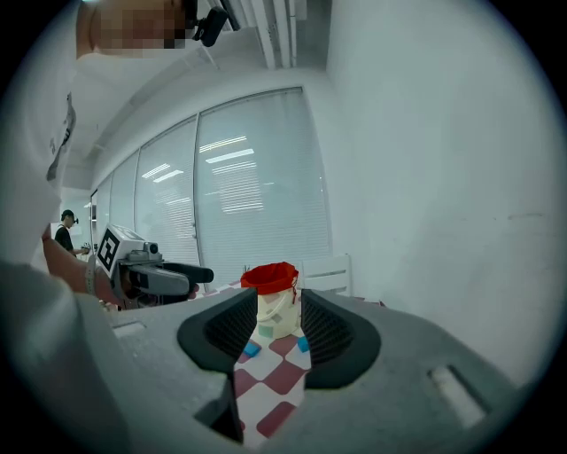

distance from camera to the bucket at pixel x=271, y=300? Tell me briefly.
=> Estimated at 0.337 metres.
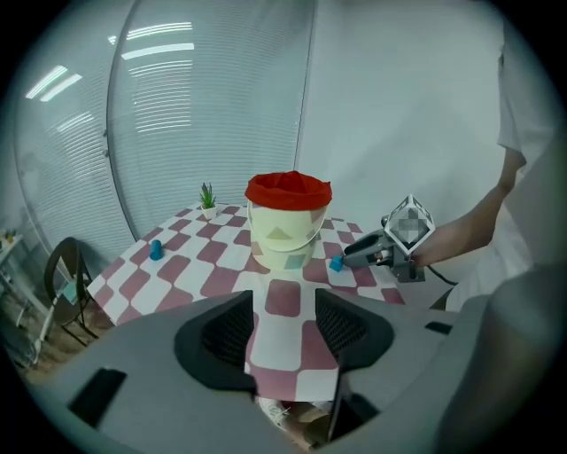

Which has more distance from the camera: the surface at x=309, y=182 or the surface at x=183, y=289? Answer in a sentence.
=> I'd go with the surface at x=309, y=182.
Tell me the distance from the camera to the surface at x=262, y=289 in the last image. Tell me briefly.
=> Roughly 0.267 metres from the viewpoint.
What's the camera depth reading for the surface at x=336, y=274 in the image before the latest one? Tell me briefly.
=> 0.871 metres.
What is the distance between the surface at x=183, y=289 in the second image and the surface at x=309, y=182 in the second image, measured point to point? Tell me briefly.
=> Around 0.397 metres, point to point.
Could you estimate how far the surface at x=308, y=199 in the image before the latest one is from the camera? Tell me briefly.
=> 0.958 metres.
